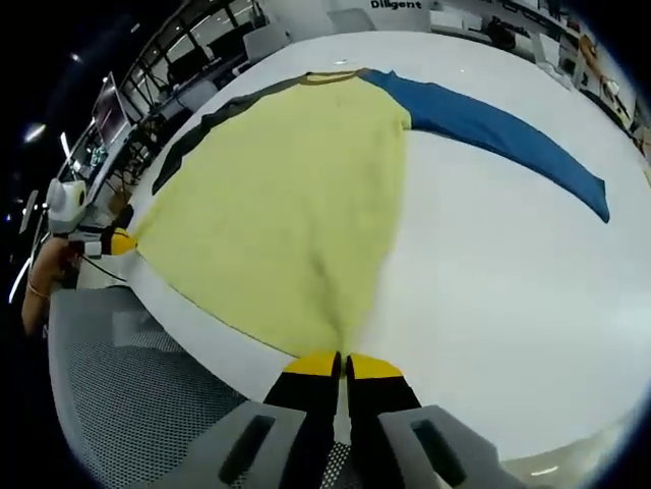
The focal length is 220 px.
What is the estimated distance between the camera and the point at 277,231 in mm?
172

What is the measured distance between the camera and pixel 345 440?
101mm

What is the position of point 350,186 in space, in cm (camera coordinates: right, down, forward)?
(1.1, -5.8, 17.4)

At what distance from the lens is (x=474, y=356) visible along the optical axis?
0.107m

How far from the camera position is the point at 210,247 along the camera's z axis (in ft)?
0.614

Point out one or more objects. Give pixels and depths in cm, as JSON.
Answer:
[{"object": "blue sleeve", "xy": [498, 132], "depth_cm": 17.0}, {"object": "shirt", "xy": [284, 203], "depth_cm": 18.3}]

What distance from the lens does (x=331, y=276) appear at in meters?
0.143

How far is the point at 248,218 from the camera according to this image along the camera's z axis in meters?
0.188

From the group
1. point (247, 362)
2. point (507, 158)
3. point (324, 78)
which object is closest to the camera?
point (247, 362)

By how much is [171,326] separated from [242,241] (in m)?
0.125

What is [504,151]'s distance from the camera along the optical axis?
160 millimetres

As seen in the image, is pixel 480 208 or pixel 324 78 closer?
pixel 480 208

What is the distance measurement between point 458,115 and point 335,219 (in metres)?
0.204

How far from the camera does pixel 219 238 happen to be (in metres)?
0.188

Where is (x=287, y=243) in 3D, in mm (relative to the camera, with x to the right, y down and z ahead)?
(-39, -9, 165)

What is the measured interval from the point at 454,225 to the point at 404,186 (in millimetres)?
52

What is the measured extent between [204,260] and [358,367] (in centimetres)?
17.4

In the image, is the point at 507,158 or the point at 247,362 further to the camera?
the point at 507,158
